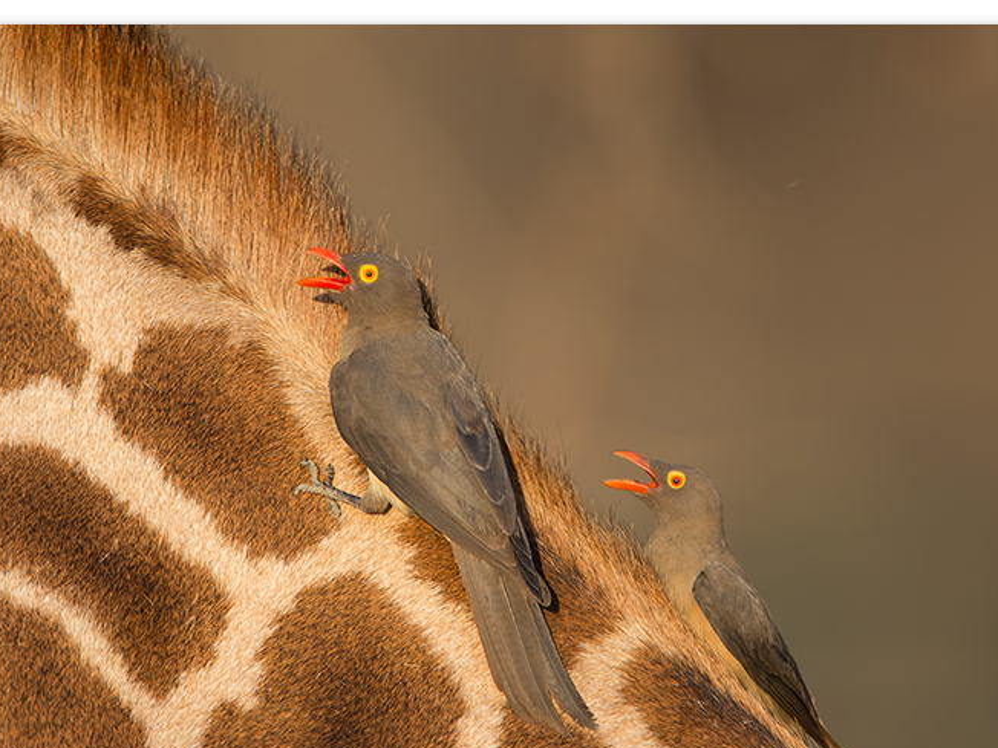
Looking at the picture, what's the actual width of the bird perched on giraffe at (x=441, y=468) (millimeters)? I'd put it at 64 millimeters.
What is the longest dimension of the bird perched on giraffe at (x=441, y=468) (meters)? close to 0.190 meters
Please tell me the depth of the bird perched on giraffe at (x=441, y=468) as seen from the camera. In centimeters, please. Somewhere near 52.9 centimeters.
